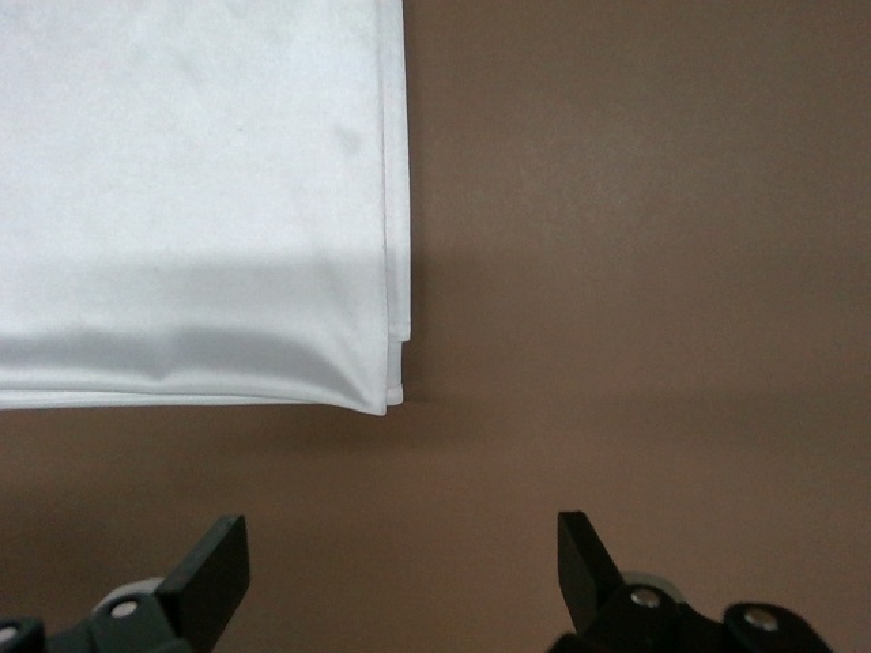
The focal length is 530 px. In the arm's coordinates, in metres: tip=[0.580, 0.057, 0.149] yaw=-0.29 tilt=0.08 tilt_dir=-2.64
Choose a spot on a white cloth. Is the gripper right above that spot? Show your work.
White cloth: at (204, 153)
Spot straight below the gripper: (431, 386)
Gap right in the picture ≈ -0.123 m
Gap up in the picture ≈ 0.135 m
Picture right, in the arm's axes = (cos(yaw), sin(yaw)) = (cos(-0.29), sin(-0.29)) = (0.958, -0.286)
Picture up, in the arm's axes = (-sin(yaw), cos(yaw)) = (0.286, 0.958)
Move = gap right × picture right + gap up × picture up = -0.123 × (0.958, -0.286) + 0.135 × (0.286, 0.958) = (-0.079, 0.165) m
Goal = tip + move = (0.580, 0.057) + (-0.079, 0.165) = (0.501, 0.222) m
Distance to move = √((-0.079)² + 0.165²) = 0.183 m
Lined up (within 0.02 m)? 0.183 ≥ 0.02, so no
